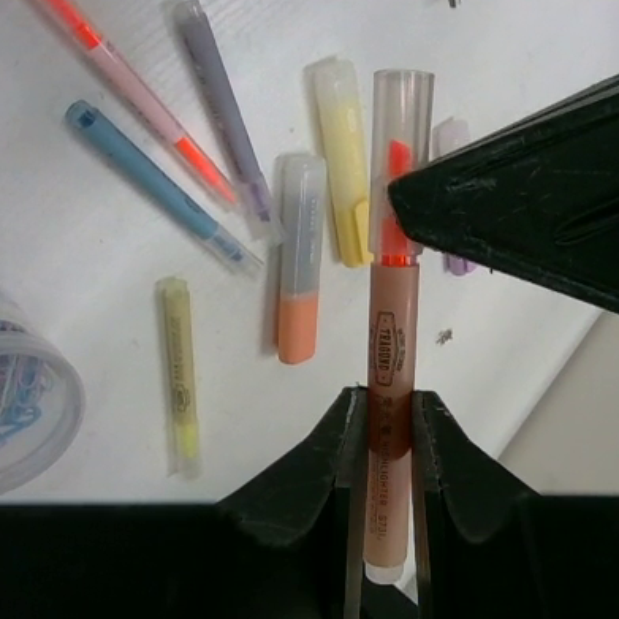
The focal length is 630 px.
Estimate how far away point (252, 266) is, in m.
0.33
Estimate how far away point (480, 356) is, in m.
0.57
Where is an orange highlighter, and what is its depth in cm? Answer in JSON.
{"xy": [303, 171], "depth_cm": 31.6}
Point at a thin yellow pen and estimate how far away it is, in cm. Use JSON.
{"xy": [176, 303], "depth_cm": 29.3}
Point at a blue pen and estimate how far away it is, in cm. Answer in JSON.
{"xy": [84, 116], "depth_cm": 23.1}
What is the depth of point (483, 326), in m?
0.55
